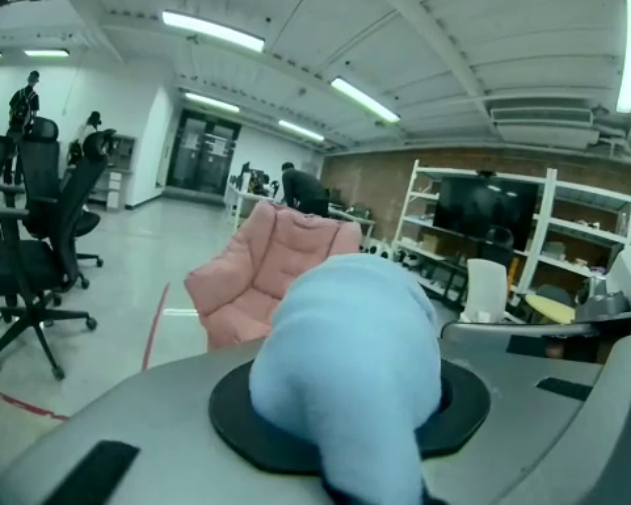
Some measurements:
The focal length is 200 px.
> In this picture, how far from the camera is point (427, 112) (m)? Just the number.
2.505
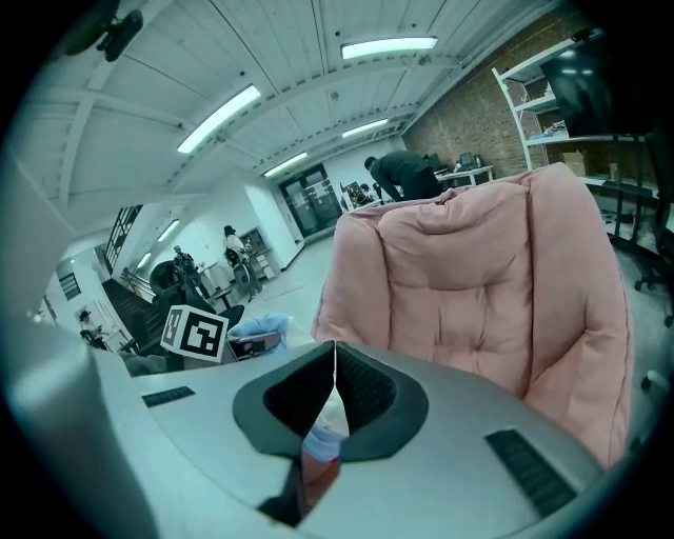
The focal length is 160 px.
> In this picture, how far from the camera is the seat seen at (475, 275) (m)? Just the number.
0.284
